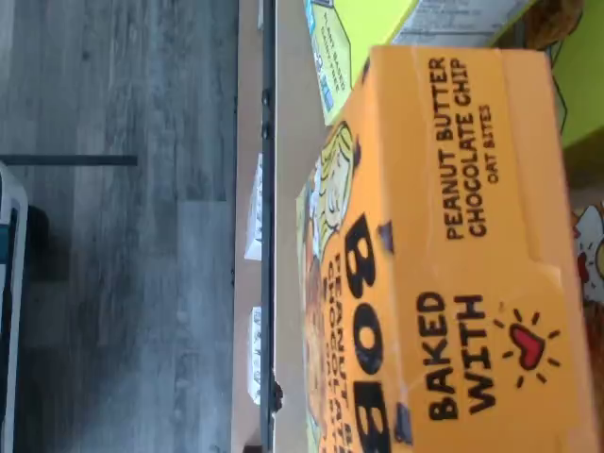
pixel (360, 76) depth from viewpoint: 5.9 inches
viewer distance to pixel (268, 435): 10.7 inches
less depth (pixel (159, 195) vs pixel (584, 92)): Pixel (584, 92)
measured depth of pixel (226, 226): 39.6 inches
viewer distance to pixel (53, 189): 38.5 inches
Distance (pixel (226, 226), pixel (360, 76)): 34.2 inches
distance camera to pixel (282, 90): 11.7 inches
